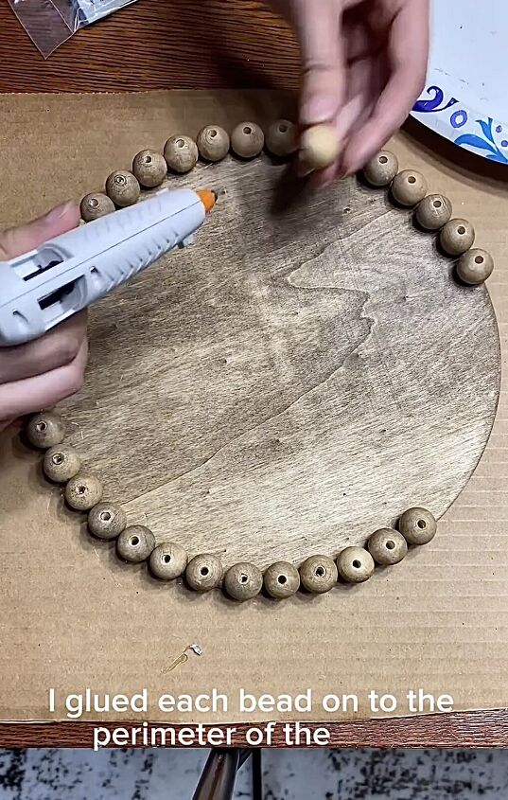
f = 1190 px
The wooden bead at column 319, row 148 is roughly 1.8 cm across.
